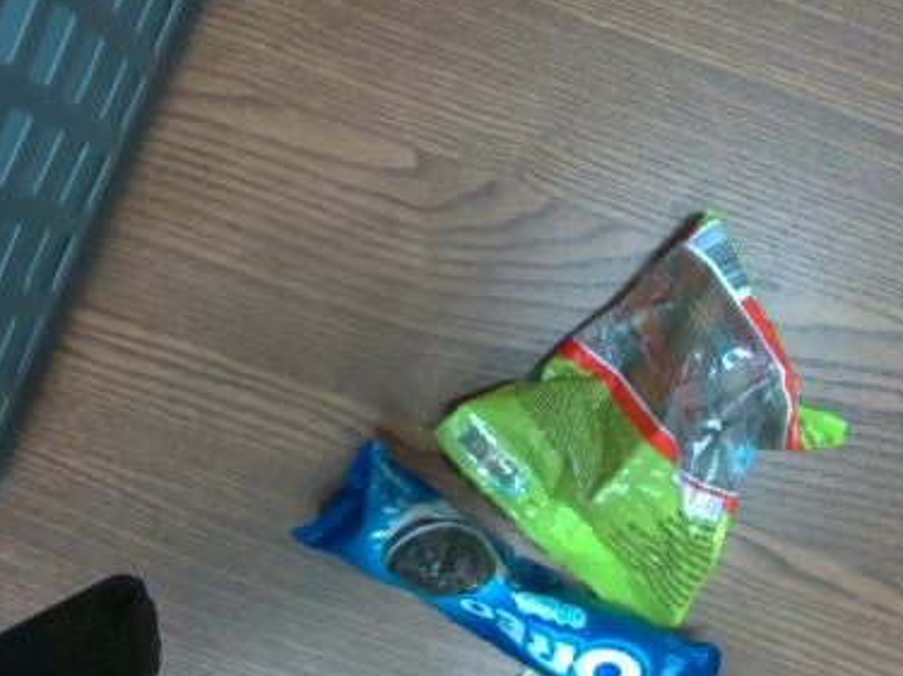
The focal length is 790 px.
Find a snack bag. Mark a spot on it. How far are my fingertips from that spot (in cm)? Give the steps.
Where the fingertips would meet: at (549, 623), depth ≈ 9.5 cm
Snack bag: at (610, 443), depth ≈ 34.6 cm
Ahead = object depth - fingertip depth = 34.6 - 9.5 = 25.1 cm
Right of the fingertips ≈ 2.4 cm
Down from the fingertips ≈ 0.9 cm
Straight-line distance = √(ahead² + right² + down²) = √(25.1² + 2.4² + 0.9²) = 25.2 cm
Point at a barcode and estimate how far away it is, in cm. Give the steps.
Location: (711, 246)
Opposite edges: (699, 229), (749, 284)
Size in pixels = √((749 - 699)² + (284 - 229)²) = 74 px
Physical size ≈ 3.4 cm
Distance = focal length × physical size / size in pixels = 790 × 3.4 / 74 = 36.3 cm
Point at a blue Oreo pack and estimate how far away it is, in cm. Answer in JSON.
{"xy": [632, 669], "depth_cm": 34.2}
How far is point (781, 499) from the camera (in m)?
0.386
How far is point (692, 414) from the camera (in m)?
0.346
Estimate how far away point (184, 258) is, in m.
0.369
